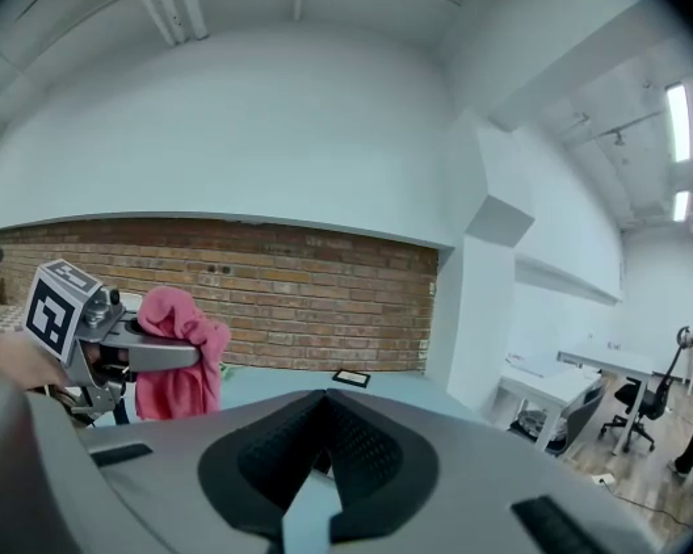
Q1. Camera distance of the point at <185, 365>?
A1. About 14.9 cm

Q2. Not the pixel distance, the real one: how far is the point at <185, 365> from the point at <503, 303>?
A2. About 121.4 cm

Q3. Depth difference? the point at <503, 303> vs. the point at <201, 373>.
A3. About 71.8 cm

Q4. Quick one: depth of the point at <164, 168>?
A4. About 60.0 cm

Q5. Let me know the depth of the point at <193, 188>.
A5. About 63.5 cm

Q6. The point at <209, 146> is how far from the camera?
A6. About 64.8 cm

